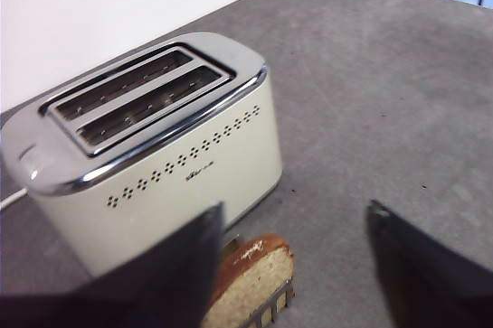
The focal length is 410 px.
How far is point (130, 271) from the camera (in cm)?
8.8
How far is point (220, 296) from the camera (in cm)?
28.3
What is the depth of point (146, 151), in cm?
34.9
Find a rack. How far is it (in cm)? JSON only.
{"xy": [262, 322], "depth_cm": 39.2}
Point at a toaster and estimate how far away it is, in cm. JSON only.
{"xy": [154, 145], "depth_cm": 35.2}
